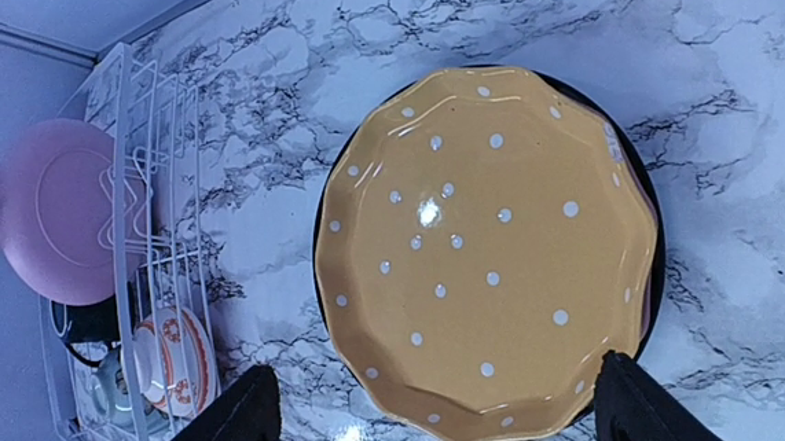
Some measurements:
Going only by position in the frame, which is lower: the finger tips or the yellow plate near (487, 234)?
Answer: the finger tips
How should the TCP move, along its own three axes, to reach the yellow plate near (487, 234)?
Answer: 0.027 meters to the right, then 0.054 meters down, then 0.130 meters forward
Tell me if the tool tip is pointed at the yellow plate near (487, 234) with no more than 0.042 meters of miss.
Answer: no
